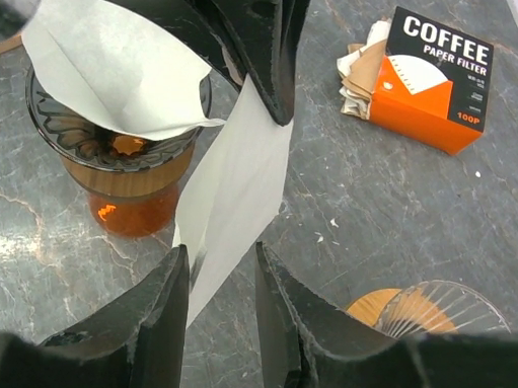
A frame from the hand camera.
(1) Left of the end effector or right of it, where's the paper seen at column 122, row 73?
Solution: Left.
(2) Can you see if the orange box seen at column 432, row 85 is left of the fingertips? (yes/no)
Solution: No.
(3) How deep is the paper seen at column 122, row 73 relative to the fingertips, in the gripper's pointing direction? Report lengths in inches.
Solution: 6.6 in.
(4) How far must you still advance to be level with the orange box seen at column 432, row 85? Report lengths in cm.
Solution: 33.3 cm.
